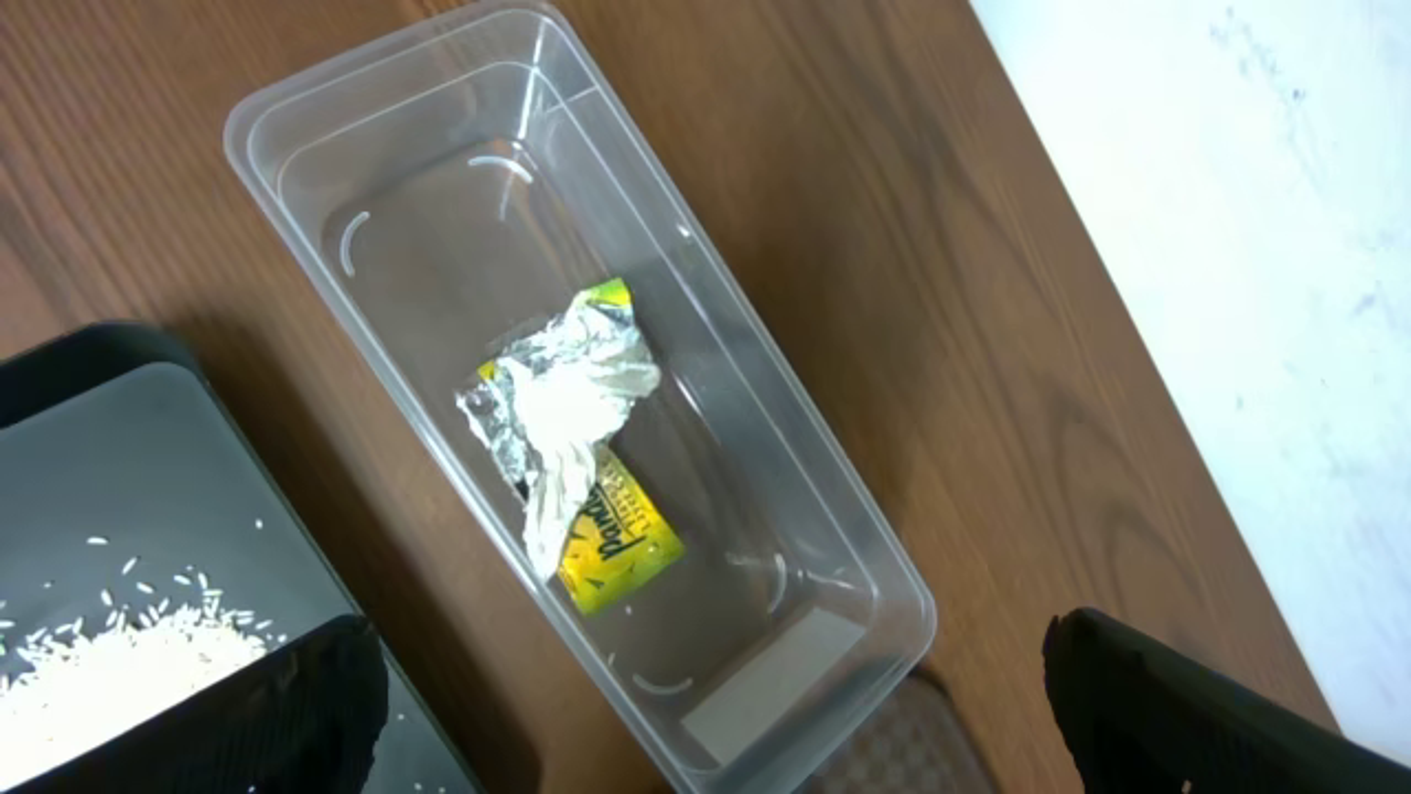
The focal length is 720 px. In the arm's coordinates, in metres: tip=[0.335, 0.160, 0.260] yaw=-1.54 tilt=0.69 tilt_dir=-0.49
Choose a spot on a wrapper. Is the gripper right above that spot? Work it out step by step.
Wrapper: pixel (578, 444)
Where the gripper would land: (489, 533)
Error right in the image ≈ 0.031 m
Error up in the image ≈ 0.041 m
Image right, in the arm's axes = (cos(yaw), sin(yaw)) = (cos(-1.54), sin(-1.54)) = (0.031, -1.000)
Image up, in the arm's axes = (-sin(yaw), cos(yaw)) = (1.000, 0.031)
Move = error right * image right + error up * image up = 0.031 * (0.031, -1.000) + 0.041 * (1.000, 0.031) = (0.042, -0.030) m
New position = tip + move = (0.335, 0.160) + (0.042, -0.030) = (0.377, 0.130) m
Length of the move = sqrt(0.042^2 + (-0.030)^2) = 0.052 m
Lined up (within 0.02 m)? 0.052 >= 0.02, so no
